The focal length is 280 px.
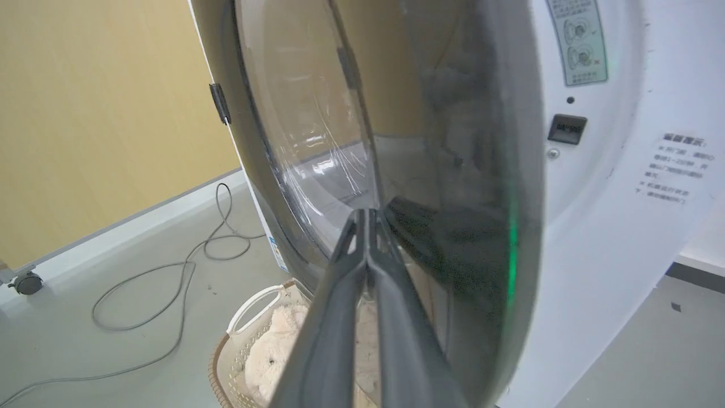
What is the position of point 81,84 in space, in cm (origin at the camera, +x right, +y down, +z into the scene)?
(-78.1, -32.7, 73.4)

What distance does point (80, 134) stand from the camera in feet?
2.509

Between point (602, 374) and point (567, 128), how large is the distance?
54.4 centimetres

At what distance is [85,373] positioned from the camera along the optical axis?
0.563 m

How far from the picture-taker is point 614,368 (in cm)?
49.6

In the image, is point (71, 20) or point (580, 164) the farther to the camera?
point (71, 20)

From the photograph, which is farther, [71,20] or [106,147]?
[106,147]

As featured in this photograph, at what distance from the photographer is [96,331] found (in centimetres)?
65.4

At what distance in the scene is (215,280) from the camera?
0.772m

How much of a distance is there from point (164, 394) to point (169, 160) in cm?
74.8

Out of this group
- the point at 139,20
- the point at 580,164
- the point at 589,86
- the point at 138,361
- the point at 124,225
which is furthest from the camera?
the point at 124,225

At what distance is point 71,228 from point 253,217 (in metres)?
0.533

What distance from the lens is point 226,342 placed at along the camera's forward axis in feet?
1.483

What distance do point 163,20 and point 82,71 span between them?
278mm

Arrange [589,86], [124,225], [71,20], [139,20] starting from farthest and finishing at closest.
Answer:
1. [124,225]
2. [139,20]
3. [71,20]
4. [589,86]

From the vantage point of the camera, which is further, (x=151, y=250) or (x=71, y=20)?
(x=151, y=250)

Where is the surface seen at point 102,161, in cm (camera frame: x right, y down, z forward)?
(-79.6, -12.5, 82.5)

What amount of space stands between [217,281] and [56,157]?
572 mm

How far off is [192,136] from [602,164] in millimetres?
1148

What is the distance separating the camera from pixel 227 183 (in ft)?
3.816

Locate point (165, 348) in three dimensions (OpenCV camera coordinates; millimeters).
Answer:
(-445, 333, 613)

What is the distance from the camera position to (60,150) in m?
0.740

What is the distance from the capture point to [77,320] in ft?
2.234
